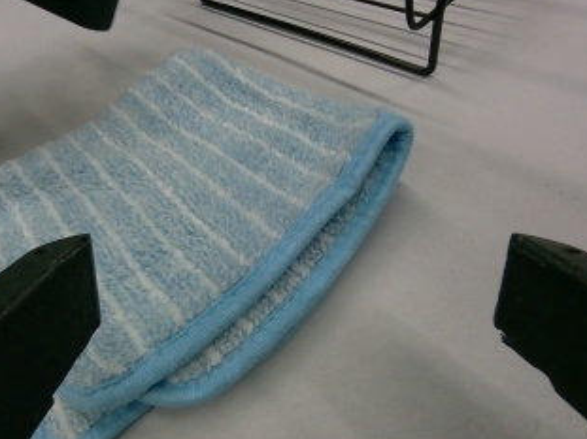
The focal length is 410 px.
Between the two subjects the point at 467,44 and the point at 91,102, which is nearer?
the point at 467,44

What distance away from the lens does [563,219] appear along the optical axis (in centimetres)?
15.7

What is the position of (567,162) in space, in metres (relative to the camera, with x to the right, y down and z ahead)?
(0.108, -0.023, 0.173)

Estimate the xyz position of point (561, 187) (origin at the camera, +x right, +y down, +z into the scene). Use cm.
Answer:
(10.2, -1.2, 16.6)

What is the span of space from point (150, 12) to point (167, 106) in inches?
7.06

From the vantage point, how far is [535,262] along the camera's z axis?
8.0 centimetres

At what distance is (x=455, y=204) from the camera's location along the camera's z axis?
168mm

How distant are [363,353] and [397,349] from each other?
11 millimetres

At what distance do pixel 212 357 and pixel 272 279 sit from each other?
0.102 ft

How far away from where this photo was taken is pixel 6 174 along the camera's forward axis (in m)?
0.175

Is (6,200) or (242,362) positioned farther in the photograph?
(6,200)

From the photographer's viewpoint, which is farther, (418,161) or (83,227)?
(418,161)

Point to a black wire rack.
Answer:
(435, 46)

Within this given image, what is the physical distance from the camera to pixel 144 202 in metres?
0.160

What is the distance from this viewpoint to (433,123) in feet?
0.647

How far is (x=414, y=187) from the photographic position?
0.176 metres

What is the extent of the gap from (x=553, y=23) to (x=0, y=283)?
0.275m

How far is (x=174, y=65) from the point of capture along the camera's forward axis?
0.672ft
